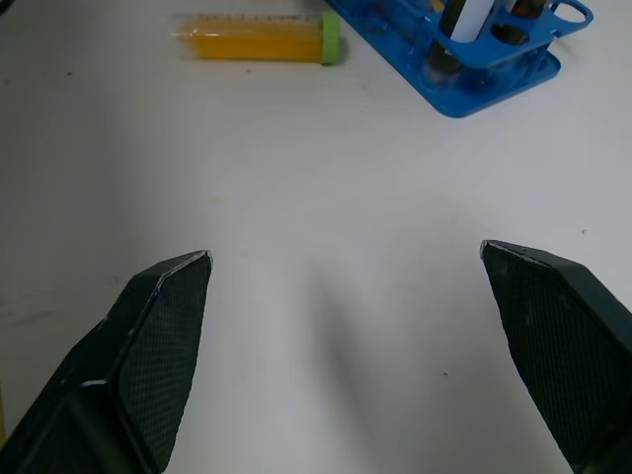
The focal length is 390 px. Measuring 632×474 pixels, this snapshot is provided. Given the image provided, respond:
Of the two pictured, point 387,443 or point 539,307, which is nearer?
point 539,307

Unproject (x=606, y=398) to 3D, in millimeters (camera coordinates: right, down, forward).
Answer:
(46, 25, 60)

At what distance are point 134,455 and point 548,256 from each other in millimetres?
85

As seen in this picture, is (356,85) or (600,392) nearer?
(600,392)

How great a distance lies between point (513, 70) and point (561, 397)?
298mm

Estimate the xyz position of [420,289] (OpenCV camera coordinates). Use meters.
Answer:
(0.056, 0.027, 0.198)

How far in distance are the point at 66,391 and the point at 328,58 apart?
0.278m

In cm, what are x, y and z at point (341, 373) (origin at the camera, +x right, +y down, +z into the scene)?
(1.4, 6.1, 17.5)

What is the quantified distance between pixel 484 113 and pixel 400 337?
0.193m

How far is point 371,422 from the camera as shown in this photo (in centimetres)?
16.5

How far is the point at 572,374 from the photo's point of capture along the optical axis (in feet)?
0.221

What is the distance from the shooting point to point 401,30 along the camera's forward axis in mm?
299

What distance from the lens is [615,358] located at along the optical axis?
60 mm

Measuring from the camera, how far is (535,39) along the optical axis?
0.265 m

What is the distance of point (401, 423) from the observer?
165 mm

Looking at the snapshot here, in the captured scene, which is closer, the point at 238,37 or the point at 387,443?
the point at 387,443

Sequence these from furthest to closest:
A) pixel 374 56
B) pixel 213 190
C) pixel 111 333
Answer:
1. pixel 374 56
2. pixel 213 190
3. pixel 111 333

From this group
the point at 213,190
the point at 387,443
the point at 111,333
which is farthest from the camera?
the point at 213,190

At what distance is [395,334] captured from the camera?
0.186 metres

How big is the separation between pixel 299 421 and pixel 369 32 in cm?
28.6

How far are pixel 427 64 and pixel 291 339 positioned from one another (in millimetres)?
219

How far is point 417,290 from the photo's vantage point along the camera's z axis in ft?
0.647

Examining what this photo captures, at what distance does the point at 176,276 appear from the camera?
77mm
